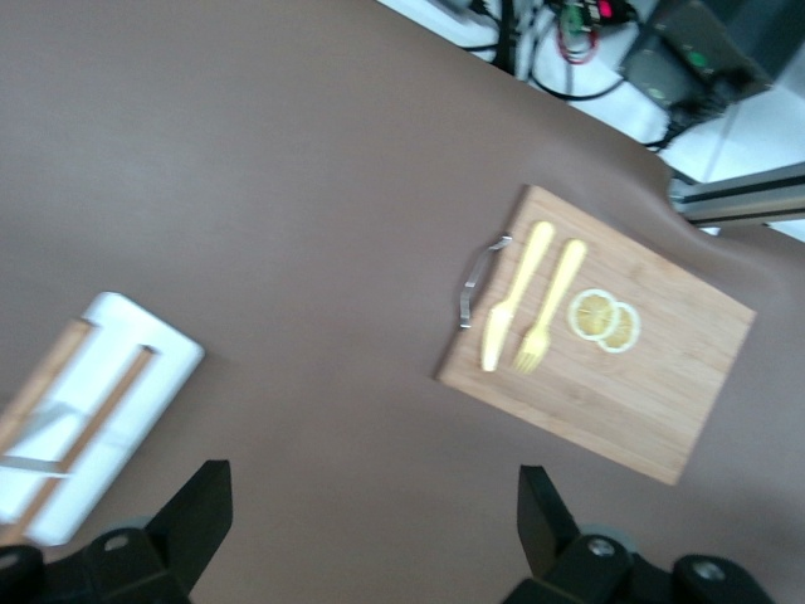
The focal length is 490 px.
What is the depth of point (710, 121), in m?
0.573
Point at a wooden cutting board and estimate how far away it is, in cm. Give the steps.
Location: (635, 405)
Edge pixels: (555, 433), (645, 247)
Size in the image = √((645 - 555)² + (433 - 247)²) = 207 px
Physical size ≈ 24.1 cm
Depth = focal length · physical size / size in the image = 490 · 24.1 / 207 = 57.0 cm
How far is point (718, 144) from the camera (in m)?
0.580
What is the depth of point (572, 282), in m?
0.551
